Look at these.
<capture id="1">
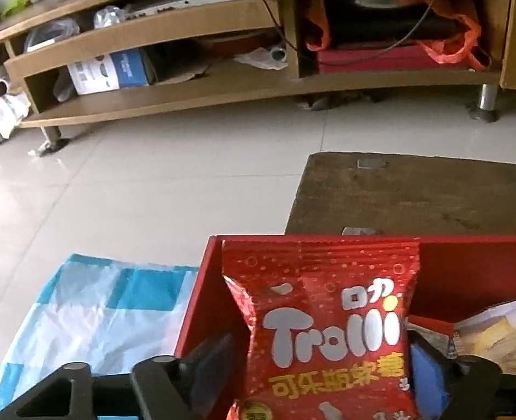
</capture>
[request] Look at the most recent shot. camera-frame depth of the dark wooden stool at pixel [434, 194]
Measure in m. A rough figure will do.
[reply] 0.33 m
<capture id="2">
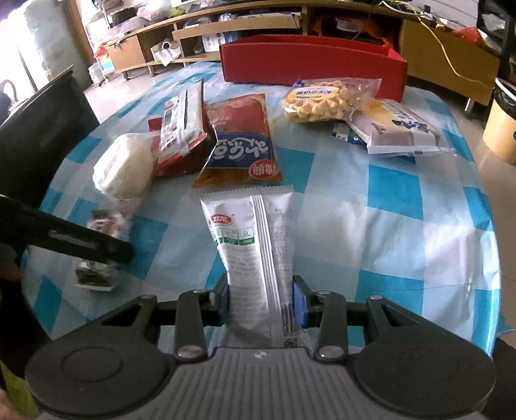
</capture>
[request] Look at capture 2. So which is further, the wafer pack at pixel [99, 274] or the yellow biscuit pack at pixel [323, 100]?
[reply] the yellow biscuit pack
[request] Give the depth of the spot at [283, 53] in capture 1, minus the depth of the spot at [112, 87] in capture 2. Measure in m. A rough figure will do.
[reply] -0.63 m
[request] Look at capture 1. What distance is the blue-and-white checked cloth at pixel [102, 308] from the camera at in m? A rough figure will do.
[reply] 0.28 m
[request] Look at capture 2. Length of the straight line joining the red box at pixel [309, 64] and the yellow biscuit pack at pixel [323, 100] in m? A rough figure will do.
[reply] 0.13 m
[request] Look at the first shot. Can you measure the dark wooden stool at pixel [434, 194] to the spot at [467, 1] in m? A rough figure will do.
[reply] 0.62 m
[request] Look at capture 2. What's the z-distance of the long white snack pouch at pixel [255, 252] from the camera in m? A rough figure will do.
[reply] 0.14 m
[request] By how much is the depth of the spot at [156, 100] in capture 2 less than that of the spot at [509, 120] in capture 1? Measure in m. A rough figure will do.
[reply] 0.42 m
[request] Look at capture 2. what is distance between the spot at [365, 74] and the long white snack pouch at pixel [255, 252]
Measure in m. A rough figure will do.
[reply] 0.30 m
